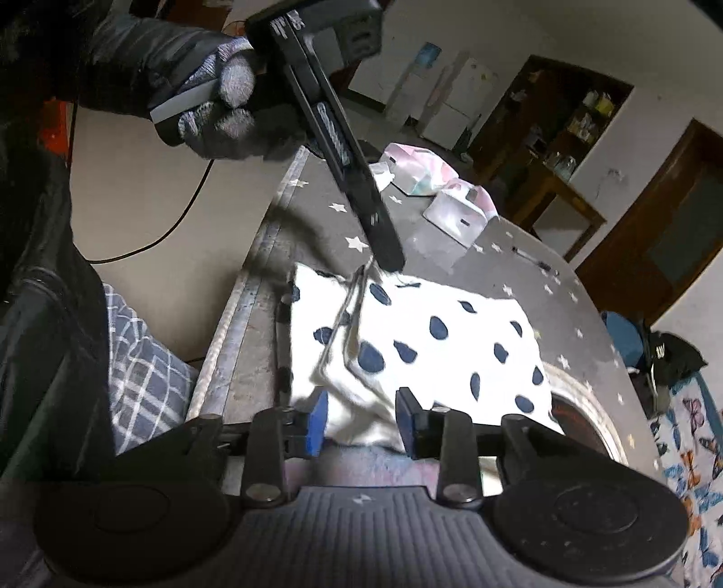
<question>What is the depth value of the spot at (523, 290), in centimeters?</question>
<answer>47.6 cm or so.</answer>
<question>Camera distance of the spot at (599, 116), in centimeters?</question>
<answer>It's about 229.6 cm away.</answer>
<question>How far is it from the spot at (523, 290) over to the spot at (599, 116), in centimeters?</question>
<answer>About 341.7 cm apart.</answer>
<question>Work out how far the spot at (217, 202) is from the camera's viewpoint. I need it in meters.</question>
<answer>Depth: 1.402 m.</answer>
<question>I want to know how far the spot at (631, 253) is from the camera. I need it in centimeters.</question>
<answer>Maybe 202.0 cm.</answer>
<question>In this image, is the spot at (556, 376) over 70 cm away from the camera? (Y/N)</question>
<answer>N</answer>
